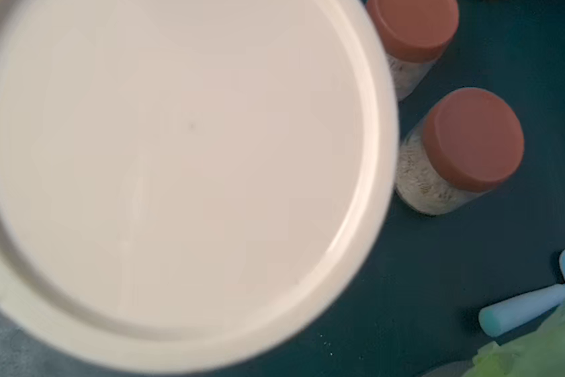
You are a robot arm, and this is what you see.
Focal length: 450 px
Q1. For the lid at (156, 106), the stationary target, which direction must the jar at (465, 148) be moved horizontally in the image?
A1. left

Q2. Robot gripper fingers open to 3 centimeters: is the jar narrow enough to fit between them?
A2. nope

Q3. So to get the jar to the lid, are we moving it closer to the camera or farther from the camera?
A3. closer

